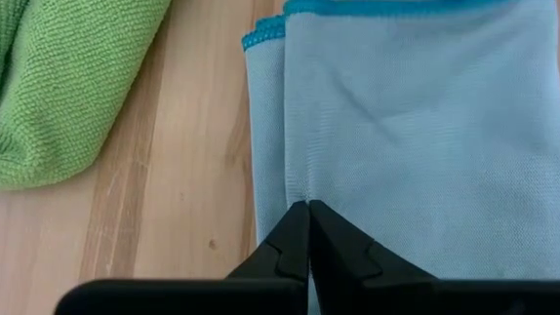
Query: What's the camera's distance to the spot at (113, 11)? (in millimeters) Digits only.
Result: 129
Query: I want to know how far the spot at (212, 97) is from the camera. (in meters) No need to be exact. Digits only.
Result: 0.14
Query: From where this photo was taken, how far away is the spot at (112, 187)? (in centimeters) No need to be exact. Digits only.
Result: 14
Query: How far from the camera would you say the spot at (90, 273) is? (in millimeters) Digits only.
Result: 134
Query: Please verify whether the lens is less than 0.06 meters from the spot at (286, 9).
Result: No.
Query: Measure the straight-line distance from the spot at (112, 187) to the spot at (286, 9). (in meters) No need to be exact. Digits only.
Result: 0.11
